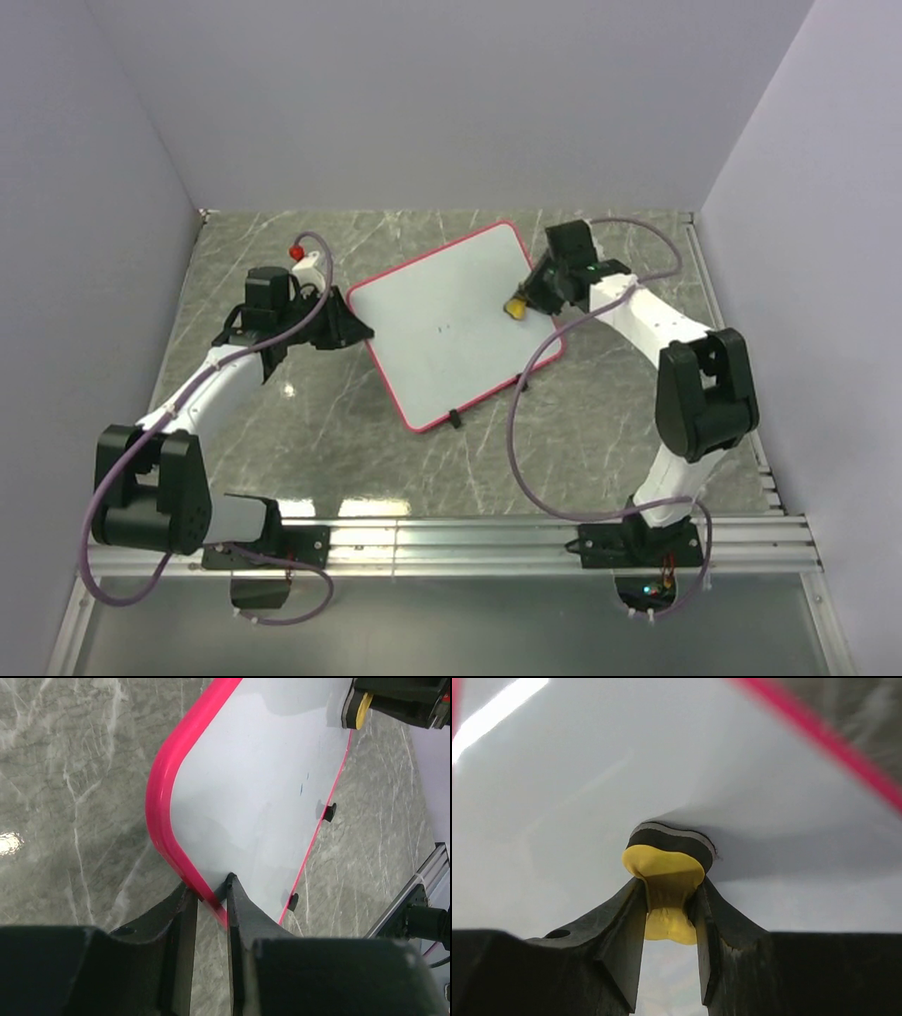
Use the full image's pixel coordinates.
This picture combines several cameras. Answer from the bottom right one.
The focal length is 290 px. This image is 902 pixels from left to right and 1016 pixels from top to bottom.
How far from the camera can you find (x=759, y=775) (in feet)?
0.373

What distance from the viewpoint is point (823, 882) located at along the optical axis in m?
0.148

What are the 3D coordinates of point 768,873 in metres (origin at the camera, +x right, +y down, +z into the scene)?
(0.046, 0.013, 0.147)

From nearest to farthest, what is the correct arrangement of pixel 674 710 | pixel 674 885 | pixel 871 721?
pixel 674 710, pixel 674 885, pixel 871 721

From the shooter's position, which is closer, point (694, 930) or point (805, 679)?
point (694, 930)

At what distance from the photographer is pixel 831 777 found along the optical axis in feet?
0.367

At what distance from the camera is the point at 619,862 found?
0.153 m

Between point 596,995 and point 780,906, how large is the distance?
121mm

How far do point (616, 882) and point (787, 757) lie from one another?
106mm

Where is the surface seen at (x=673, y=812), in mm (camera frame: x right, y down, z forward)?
(-2, -15, 128)

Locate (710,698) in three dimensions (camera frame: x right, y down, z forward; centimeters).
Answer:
(1.1, -5.0, 9.8)

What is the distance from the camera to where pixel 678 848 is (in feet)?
0.402

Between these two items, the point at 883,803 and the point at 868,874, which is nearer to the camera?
the point at 883,803

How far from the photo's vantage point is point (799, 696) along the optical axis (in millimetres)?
195

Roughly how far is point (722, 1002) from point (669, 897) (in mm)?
73

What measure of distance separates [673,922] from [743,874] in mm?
43

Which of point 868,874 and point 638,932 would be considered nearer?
point 638,932

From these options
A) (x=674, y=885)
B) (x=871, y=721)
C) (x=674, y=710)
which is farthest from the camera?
(x=871, y=721)

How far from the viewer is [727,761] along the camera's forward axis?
0.365ft

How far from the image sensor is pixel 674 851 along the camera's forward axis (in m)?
0.121

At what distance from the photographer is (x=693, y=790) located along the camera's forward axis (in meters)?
0.120

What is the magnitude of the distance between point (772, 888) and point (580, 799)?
10.5cm

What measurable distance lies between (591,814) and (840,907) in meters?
0.139
